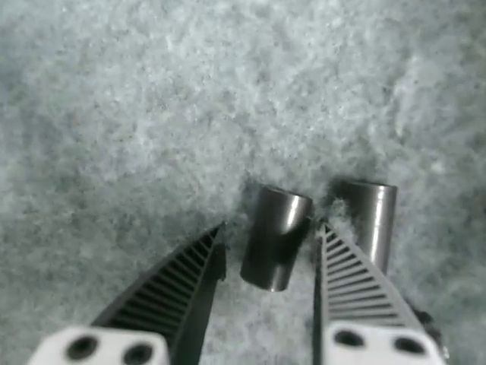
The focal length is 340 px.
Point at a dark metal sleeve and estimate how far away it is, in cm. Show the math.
Position in the image: (275, 236)
Edge pixels: (265, 289), (289, 192)
Span in the image = √((289 - 265)² + (289 - 192)²) = 100 px
Physical span ≈ 3.6 cm
Distance = focal length · physical span / span in the image = 340 · 3.6 / 100 = 12.2 cm
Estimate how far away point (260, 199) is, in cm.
12.8
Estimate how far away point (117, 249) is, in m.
0.145
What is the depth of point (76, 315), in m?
0.148
